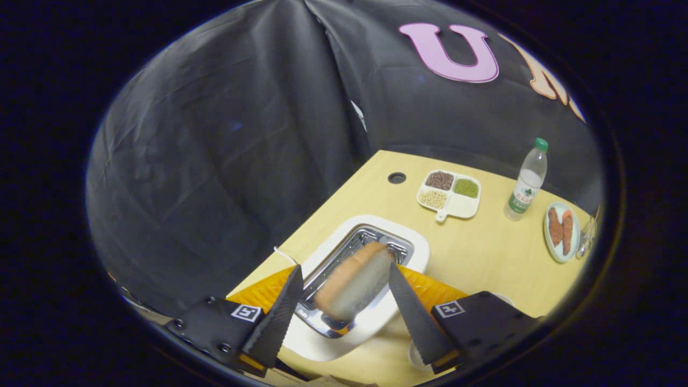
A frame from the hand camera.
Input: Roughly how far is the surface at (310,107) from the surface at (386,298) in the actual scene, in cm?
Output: 62.5
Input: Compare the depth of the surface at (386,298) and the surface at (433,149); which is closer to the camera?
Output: surface at (386,298)
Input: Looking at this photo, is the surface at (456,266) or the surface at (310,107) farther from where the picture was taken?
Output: surface at (310,107)
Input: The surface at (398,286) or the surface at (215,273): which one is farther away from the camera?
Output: surface at (215,273)
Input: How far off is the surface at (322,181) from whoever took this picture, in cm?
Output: 70.3
